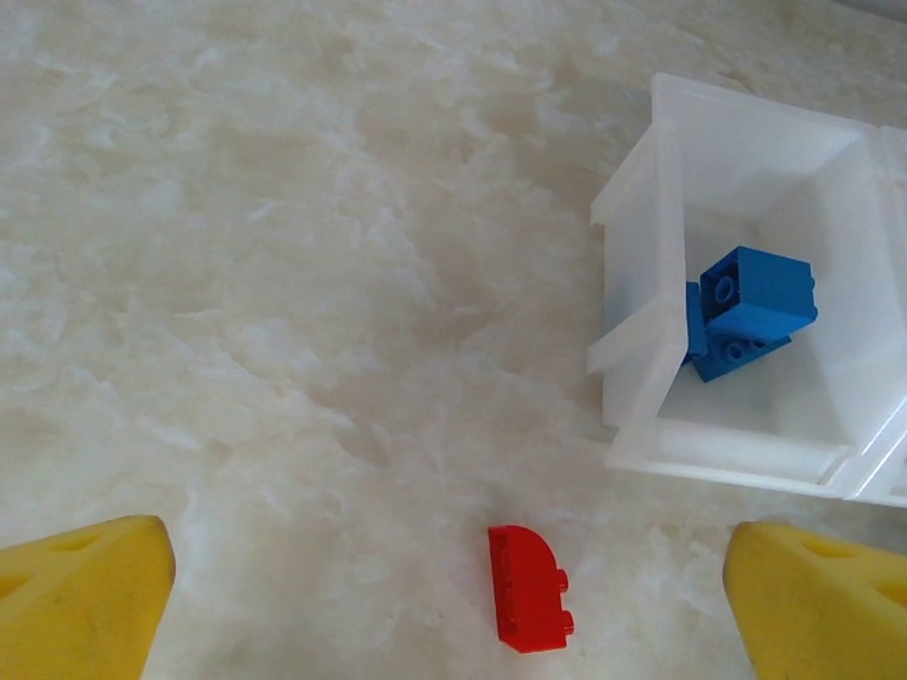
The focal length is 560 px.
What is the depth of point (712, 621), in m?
0.260
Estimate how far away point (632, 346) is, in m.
0.240
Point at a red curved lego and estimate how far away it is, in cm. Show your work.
Pixel: (530, 588)
Edges: (524, 527), (538, 652)
Apparent span = sqrt((538 - 524)**2 + (652 - 527)**2) = 126 px
Physical span ~ 4.7 cm
Distance from the camera = focal length * physical span / apparent span = 560 * 4.7 / 126 = 20.9 cm
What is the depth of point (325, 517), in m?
0.246
